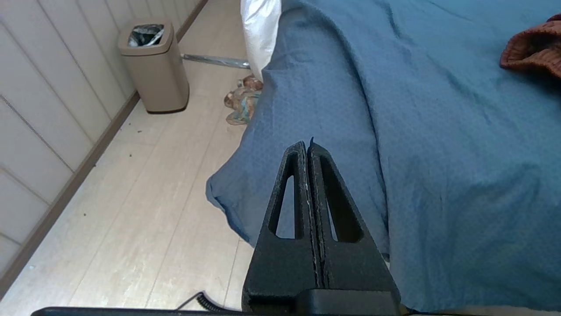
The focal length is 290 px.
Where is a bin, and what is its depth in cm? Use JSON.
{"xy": [152, 59], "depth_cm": 103.5}
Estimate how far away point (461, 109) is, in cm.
34.1
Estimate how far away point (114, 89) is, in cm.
111.0
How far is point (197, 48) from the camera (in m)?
1.538
